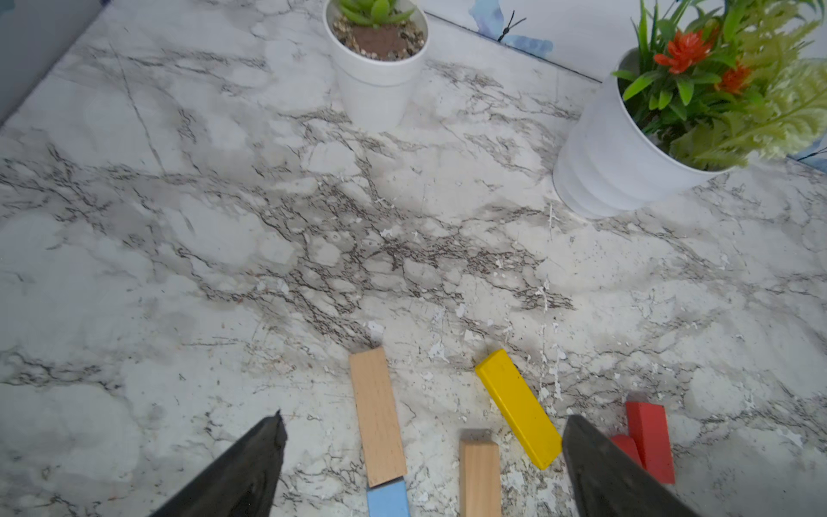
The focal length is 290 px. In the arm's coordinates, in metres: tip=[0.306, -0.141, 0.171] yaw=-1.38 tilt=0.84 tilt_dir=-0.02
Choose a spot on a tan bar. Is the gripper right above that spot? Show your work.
Tan bar: pixel (377, 414)
Where the gripper would land: (375, 397)
Error right in the picture: about 0.003 m
Error up in the picture: about -0.012 m
Picture right, in the arm's axes = (cos(yaw), sin(yaw)) = (cos(-1.38), sin(-1.38)) = (0.190, -0.982)
Picture up, in the arm's axes = (-sin(yaw), cos(yaw)) = (0.982, 0.190)
Move = error right * picture right + error up * picture up = 0.003 * (0.190, -0.982) + (-0.012) * (0.982, 0.190) = (-0.011, -0.005) m
New position = tip + move = (0.306, -0.141) + (-0.011, -0.005) = (0.295, -0.146) m
Distance to move = sqrt((-0.011)^2 + (-0.005)^2) = 0.012 m
Lined up (within 0.02 m)? 0.012 < 0.02, so yes
